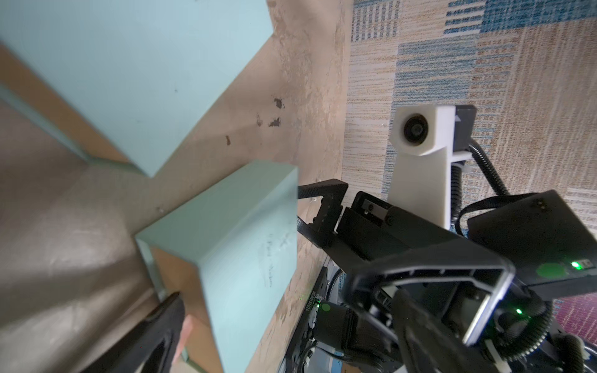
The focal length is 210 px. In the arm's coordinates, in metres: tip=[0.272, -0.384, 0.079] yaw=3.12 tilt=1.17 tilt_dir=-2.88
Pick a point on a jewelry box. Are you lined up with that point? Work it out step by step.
Jewelry box: pixel (239, 232)
Where the gripper would land if lowered straight down: (248, 285)
Offset right in the image ≈ -0.006 m
Offset up in the image ≈ 0.029 m
Image right, in the arm's axes = (cos(yaw), sin(yaw)) = (cos(3.12), sin(3.12)) = (-1.000, 0.022)
Image up, in the arm's axes = (-sin(yaw), cos(yaw)) = (-0.022, -1.000)
Move = offset right · image right + offset up · image up = -0.006 · (-1.000, 0.022) + 0.029 · (-0.022, -1.000) = (0.005, -0.029) m
Target = tip + move = (0.272, -0.384) + (0.005, -0.029) = (0.277, -0.413) m
Distance to move = √(0.005² + (-0.029)²) = 0.029 m
Lined up (within 0.02 m)? 0.029 ≥ 0.02, so no
